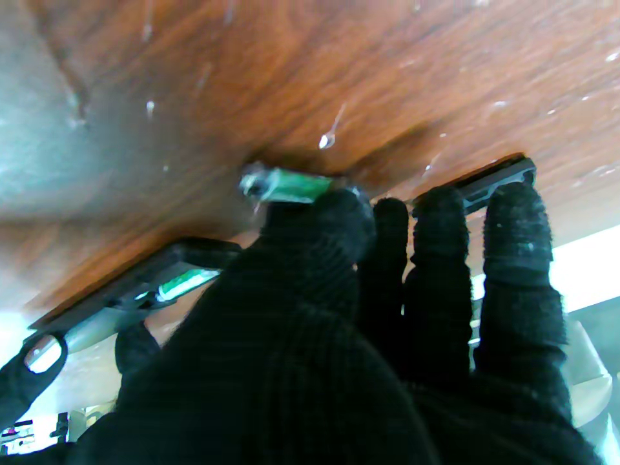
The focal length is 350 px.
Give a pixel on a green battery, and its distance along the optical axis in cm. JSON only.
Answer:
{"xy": [286, 184], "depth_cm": 11.3}

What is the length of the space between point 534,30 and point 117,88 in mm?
98

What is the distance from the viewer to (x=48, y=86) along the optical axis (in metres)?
0.070

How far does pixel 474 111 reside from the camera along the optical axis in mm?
110

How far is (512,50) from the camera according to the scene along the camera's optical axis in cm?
8.9

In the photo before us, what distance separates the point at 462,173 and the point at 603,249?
1.304ft

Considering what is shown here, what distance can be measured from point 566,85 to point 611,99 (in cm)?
3.3

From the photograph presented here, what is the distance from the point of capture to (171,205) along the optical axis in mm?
119

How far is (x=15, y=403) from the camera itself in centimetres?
17.3

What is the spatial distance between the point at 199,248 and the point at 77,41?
0.093m

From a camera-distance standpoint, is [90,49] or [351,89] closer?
[90,49]

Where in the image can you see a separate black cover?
(496, 177)

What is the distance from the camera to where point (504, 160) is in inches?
5.90

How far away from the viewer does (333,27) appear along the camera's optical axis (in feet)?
0.238

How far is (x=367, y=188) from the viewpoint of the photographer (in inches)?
5.62

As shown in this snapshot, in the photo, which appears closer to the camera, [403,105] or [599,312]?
[403,105]

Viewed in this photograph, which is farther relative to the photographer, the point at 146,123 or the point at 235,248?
the point at 235,248

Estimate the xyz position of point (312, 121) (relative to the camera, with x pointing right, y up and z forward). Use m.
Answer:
(0.001, 0.031, 0.098)

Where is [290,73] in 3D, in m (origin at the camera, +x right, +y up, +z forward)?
(-0.004, 0.036, 0.081)
